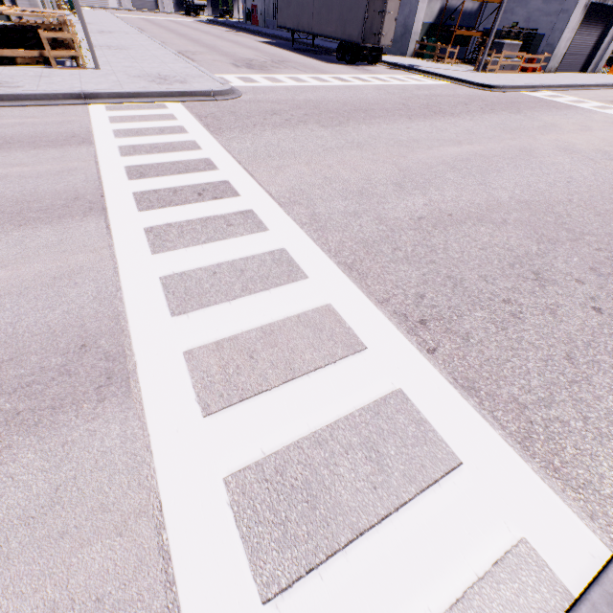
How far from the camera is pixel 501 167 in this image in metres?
8.45

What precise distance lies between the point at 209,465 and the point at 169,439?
437 mm

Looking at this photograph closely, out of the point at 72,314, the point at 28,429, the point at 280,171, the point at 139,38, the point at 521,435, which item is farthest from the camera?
the point at 139,38

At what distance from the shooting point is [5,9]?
36.6ft

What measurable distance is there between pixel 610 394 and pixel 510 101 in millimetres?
19118

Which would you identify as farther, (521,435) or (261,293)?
(261,293)

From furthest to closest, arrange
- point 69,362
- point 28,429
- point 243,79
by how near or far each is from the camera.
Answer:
point 243,79, point 69,362, point 28,429

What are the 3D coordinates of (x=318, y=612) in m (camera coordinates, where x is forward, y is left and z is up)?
(1.95, -0.08, -1.95)

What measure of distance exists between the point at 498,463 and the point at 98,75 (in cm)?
1745

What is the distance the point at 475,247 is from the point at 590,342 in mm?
2161

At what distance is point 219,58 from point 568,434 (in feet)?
84.7

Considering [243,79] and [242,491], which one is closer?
[242,491]

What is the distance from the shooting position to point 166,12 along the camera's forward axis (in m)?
62.8

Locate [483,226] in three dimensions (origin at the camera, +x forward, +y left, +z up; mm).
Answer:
(5875, -3387, 1533)

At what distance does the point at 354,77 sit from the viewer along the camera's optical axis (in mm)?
18516

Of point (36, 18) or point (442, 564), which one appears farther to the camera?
point (36, 18)

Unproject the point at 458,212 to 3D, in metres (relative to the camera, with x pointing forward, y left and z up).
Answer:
(6.25, -3.09, 1.92)

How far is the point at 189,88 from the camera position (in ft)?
37.8

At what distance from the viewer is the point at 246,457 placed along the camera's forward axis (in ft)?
8.50

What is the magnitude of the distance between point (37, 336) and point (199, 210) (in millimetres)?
3198

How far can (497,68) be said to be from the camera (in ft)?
75.2

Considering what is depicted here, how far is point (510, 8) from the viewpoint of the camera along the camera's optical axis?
86.3 ft

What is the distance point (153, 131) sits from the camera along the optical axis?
8.54 meters
